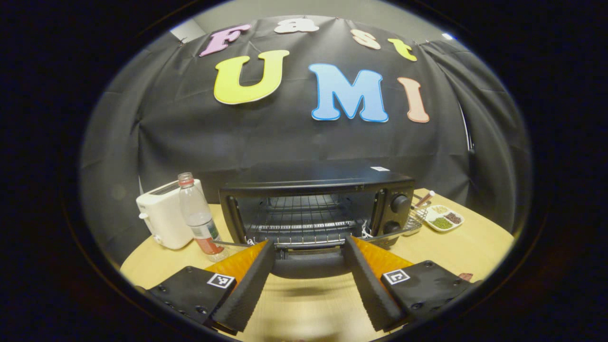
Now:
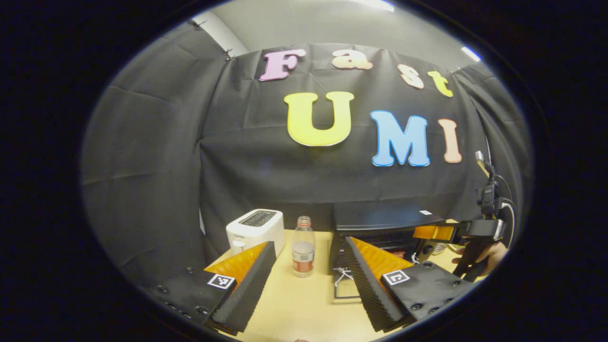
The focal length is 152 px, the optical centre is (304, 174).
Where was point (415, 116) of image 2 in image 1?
[367, 70]
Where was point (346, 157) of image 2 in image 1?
[276, 113]
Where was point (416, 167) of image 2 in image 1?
[371, 123]
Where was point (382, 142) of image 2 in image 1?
[323, 94]
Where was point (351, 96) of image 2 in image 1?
[286, 52]
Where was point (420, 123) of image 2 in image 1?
[373, 78]
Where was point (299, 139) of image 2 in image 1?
[224, 99]
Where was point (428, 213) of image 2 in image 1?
[382, 170]
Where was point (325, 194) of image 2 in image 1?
[254, 159]
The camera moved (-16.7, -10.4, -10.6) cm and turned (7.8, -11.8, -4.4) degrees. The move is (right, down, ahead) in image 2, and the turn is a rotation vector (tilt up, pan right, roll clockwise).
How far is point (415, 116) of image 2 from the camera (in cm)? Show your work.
Match in image 1: (367, 70)
Lens distortion: too large to triangulate
Depth ~ 63.1 cm
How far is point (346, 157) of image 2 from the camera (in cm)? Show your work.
Match in image 1: (276, 113)
Lens distortion: too large to triangulate
Depth ~ 67.8 cm
